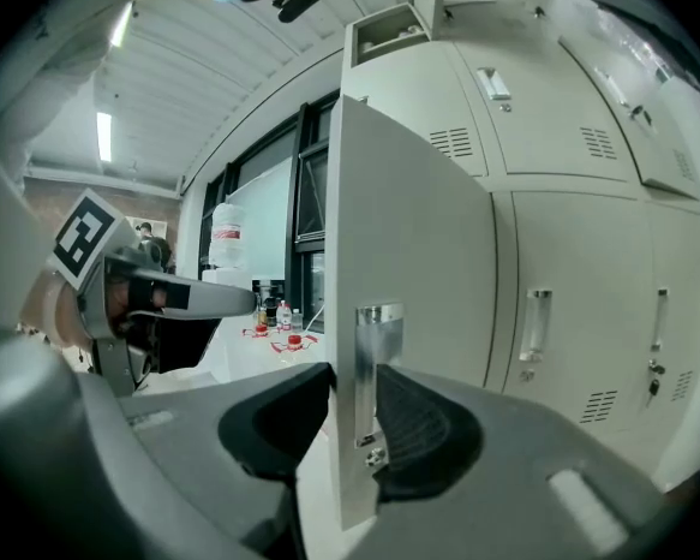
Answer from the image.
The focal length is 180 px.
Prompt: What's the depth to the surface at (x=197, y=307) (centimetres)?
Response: 12

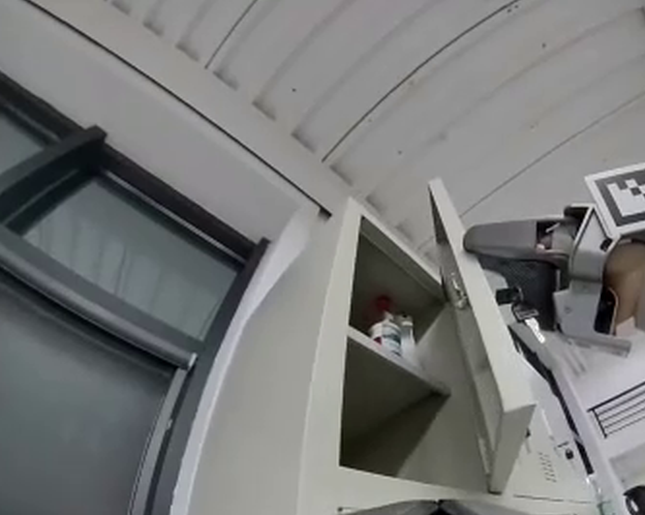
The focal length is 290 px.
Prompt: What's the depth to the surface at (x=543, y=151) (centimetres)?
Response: 129

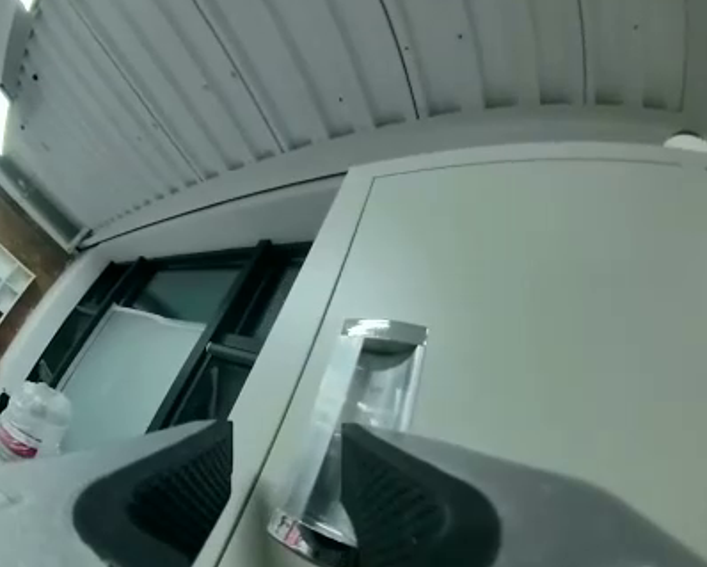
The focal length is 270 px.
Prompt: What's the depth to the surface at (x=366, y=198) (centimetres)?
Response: 23

